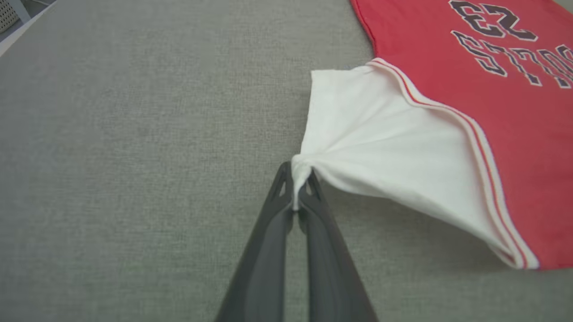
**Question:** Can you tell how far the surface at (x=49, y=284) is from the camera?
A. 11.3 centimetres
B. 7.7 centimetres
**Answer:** A

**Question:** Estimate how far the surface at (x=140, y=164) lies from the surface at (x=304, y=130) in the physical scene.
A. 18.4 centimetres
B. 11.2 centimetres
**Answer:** B

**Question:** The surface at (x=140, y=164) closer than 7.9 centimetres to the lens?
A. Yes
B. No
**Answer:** B

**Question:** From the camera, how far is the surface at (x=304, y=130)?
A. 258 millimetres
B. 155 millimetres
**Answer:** B

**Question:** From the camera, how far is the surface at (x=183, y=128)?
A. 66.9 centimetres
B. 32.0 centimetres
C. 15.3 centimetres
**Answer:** C

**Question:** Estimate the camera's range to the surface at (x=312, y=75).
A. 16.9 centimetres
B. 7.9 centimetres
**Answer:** A

